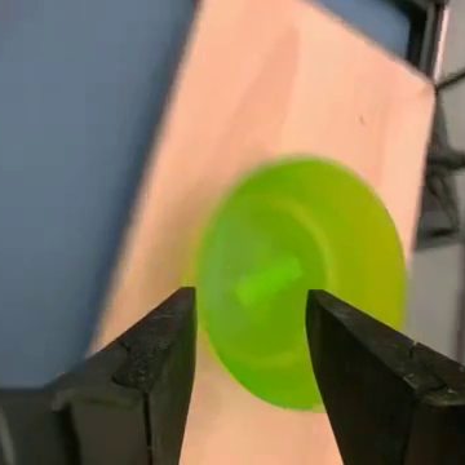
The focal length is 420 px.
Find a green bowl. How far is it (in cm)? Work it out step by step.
Pixel: (300, 234)
Edges: (219, 355), (378, 198)
Apparent size = √((378 - 219)² + (355 - 198)²) = 223 px
Real size ≈ 11.7 cm
Distance from the camera = focal length × real size / apparent size = 420 × 11.7 / 223 = 22.0 cm
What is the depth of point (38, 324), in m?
0.236
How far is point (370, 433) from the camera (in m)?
0.071
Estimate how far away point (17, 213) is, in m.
0.235
